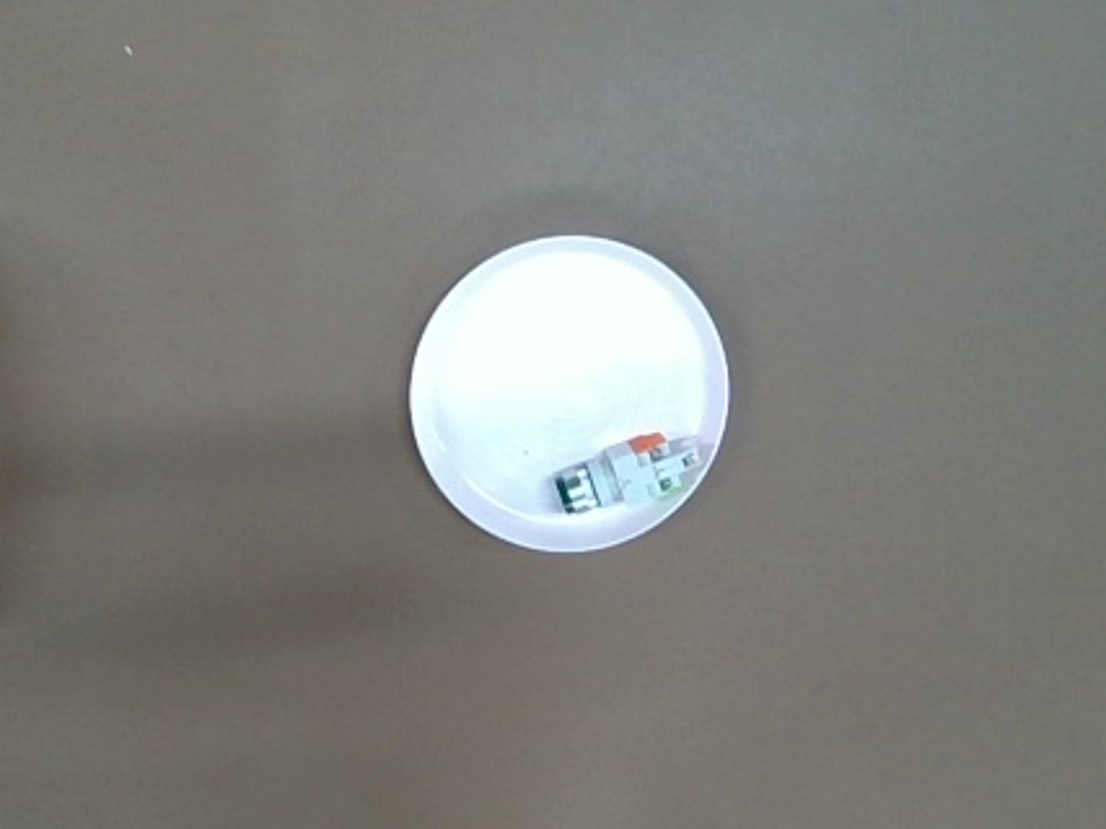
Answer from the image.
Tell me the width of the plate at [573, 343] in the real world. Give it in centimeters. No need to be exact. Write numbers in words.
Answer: Eighteen centimetres.
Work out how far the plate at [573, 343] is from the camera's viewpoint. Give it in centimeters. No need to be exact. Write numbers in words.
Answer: Fifty-nine centimetres.
